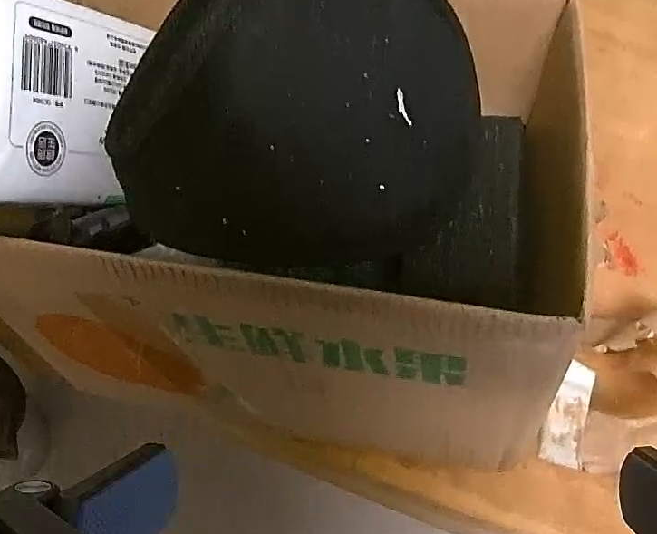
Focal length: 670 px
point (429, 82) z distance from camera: 23.5 cm.
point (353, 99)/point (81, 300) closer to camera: Point (353, 99).
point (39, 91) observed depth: 24.8 cm.
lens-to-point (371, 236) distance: 22.9 cm.
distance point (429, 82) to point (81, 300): 15.7 cm.
